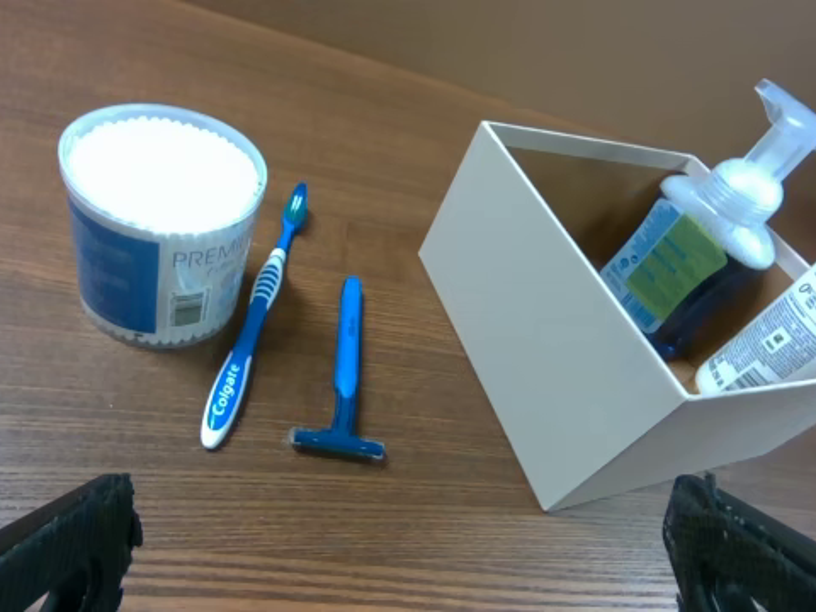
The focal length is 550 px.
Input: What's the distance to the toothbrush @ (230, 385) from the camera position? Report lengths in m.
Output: 0.246 m
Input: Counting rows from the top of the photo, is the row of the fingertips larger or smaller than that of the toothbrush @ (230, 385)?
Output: Larger
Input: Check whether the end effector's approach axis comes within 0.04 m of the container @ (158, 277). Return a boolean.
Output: False
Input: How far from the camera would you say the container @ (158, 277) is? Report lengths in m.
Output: 0.220 m
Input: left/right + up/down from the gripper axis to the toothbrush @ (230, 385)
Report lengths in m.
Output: 0.077 m to the left; 0.067 m down
